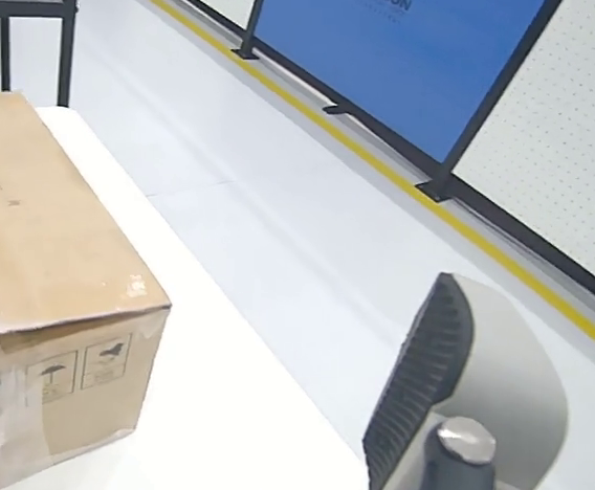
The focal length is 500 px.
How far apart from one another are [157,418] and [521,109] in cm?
217.5

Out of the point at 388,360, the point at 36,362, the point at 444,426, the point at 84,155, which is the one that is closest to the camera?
the point at 444,426

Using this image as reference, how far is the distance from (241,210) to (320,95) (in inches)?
51.98

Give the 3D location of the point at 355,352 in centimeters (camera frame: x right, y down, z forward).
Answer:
(15.5, 32.2, 148.3)

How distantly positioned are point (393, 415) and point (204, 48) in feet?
10.039

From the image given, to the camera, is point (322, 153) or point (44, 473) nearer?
point (44, 473)

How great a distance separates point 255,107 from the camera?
2.478m

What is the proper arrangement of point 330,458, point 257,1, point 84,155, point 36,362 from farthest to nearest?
point 257,1
point 84,155
point 330,458
point 36,362

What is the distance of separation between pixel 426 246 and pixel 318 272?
0.523m

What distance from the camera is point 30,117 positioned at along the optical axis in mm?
423

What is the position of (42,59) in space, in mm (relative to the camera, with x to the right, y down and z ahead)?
(-1142, -825, 2112)

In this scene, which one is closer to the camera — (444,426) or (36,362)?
(444,426)

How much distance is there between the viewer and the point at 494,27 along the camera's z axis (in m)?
2.231

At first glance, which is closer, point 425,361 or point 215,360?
point 425,361

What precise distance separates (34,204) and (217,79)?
2431 mm

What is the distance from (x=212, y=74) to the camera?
2640mm

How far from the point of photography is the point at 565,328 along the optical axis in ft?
6.212

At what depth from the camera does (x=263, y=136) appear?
227.3 centimetres

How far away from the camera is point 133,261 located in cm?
33.0

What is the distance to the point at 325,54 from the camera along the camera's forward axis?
9.310ft

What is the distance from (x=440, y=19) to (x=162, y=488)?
2.425 metres

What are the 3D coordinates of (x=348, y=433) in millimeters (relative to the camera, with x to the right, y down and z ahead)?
(118, 476, 1269)

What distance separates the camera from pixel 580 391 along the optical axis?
5.501ft
